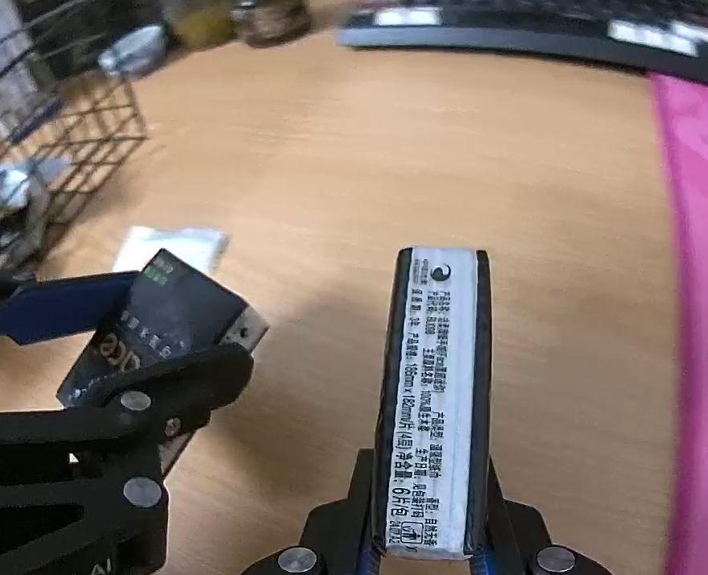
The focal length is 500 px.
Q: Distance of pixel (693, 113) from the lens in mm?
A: 230mm
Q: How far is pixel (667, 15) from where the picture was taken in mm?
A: 260mm
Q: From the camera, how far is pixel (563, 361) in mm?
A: 164mm
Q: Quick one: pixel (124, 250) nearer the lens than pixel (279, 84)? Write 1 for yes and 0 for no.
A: 1
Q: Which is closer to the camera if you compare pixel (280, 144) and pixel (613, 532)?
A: pixel (613, 532)
